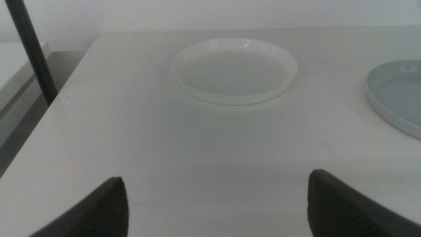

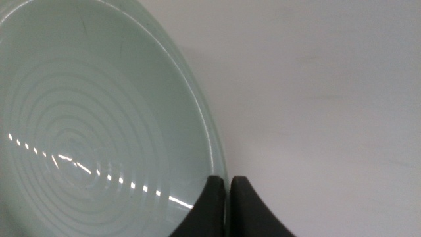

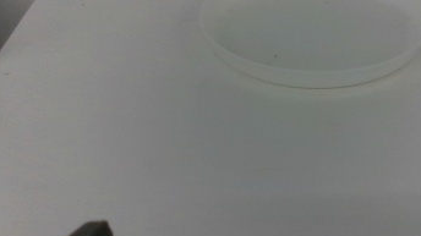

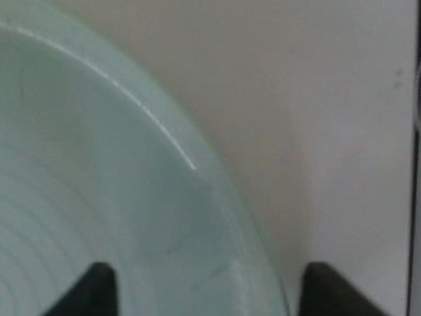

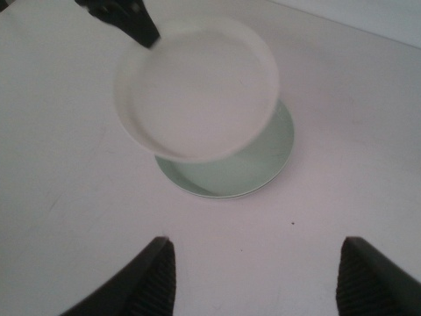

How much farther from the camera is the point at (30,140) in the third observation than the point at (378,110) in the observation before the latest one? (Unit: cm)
22.2 cm

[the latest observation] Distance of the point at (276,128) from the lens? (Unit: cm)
52.6 cm

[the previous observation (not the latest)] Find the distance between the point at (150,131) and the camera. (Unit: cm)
14.6 cm

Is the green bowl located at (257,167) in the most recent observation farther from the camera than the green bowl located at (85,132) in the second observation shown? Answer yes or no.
yes

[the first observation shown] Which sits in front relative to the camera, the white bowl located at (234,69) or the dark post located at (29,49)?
the dark post

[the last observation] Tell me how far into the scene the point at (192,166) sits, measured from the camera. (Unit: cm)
51.6 cm

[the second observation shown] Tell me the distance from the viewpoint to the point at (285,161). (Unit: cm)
21.7 cm

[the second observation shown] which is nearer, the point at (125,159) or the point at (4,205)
the point at (125,159)

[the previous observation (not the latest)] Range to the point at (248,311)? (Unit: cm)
15.3 cm

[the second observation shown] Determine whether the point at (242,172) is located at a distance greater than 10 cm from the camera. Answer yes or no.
yes

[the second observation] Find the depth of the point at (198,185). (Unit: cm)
13.1 cm

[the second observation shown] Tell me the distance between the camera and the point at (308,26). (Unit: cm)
20.7 cm

